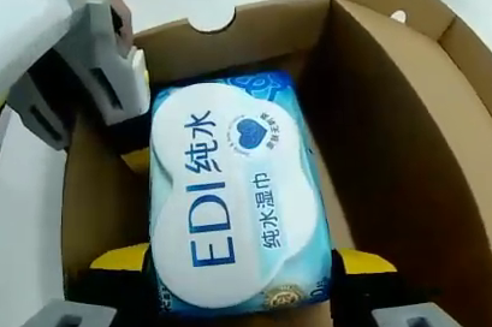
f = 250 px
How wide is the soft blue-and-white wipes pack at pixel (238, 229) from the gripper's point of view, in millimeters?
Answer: Maybe 75 millimeters.
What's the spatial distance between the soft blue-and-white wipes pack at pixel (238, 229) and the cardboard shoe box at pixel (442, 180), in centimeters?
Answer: They're about 8.7 centimeters apart.
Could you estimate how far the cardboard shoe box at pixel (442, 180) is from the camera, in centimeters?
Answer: Estimated at 7.7 centimeters.
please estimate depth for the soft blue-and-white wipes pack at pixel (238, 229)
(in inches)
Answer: Close to 3.9 inches.
